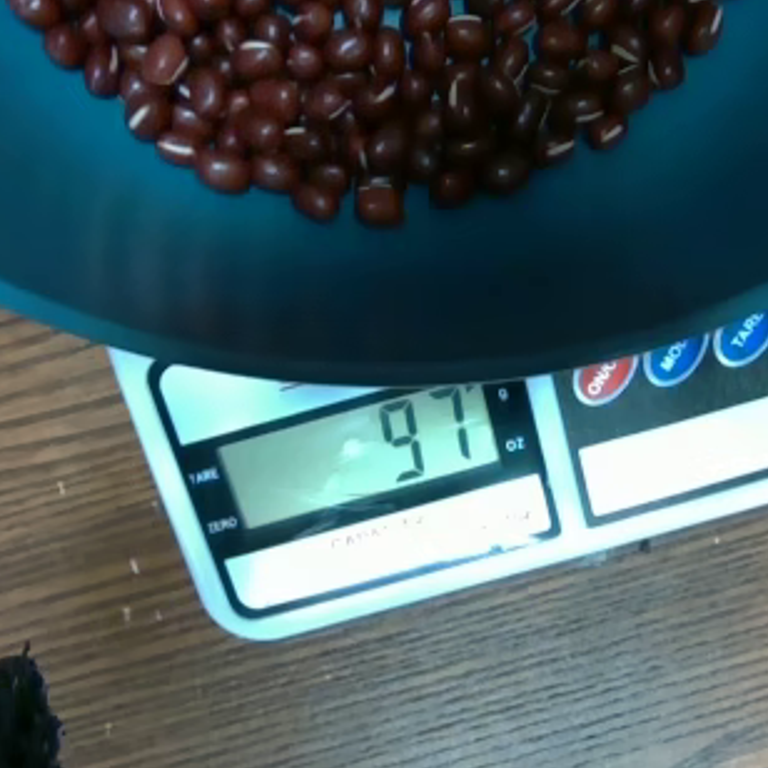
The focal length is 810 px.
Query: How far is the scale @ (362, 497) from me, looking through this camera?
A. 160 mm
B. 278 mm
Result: A
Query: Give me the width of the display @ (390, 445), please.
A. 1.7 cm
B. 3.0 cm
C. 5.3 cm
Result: A
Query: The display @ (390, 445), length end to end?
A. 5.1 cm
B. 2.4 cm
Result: A
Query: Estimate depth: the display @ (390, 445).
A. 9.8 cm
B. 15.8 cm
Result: B
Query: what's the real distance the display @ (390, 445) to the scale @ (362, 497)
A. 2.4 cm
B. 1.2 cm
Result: B
